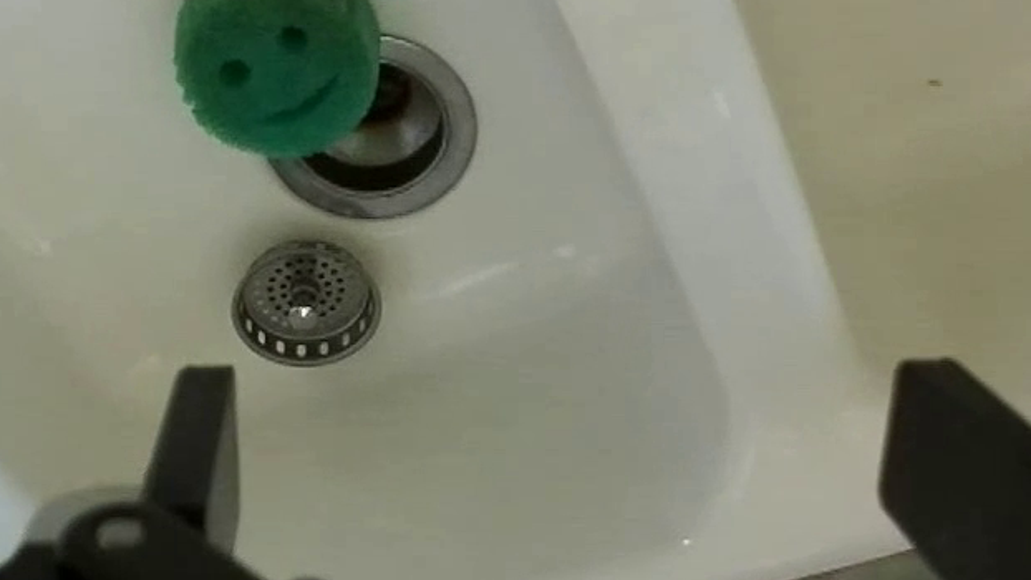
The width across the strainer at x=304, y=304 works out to 8 centimeters.
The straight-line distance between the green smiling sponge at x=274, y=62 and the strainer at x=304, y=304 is 15 centimeters.
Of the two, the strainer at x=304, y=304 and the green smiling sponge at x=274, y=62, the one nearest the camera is the green smiling sponge.
